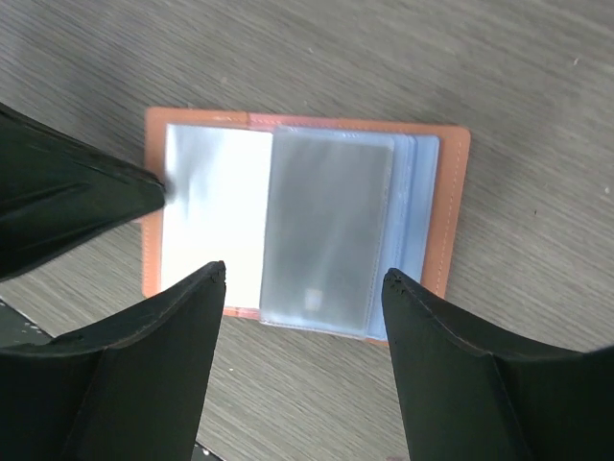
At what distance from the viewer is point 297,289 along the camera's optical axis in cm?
18.4

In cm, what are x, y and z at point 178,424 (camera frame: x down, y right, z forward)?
(5.2, -3.5, 9.9)

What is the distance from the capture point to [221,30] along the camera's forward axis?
0.18 m

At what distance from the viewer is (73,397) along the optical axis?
2.18 inches

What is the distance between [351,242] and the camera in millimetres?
174

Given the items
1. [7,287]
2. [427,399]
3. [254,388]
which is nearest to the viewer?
[427,399]

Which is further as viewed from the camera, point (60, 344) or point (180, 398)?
point (180, 398)

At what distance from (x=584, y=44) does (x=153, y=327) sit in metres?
0.18

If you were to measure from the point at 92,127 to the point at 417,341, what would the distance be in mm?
201

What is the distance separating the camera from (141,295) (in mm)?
217

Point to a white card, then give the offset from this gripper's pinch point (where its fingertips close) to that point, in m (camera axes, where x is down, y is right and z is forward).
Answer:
(216, 216), offset (-0.025, -0.044, 0.041)

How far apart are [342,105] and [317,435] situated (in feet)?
0.57

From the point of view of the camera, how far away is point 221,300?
14.5cm

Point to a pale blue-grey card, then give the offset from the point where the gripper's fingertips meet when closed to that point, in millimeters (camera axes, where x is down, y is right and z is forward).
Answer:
(326,226), offset (-20, 11, 25)

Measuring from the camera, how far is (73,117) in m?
0.21

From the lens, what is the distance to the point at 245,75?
0.18 metres

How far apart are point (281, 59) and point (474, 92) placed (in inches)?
3.42

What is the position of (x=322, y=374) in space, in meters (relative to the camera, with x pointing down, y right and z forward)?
(0.076, 0.008, 0.197)
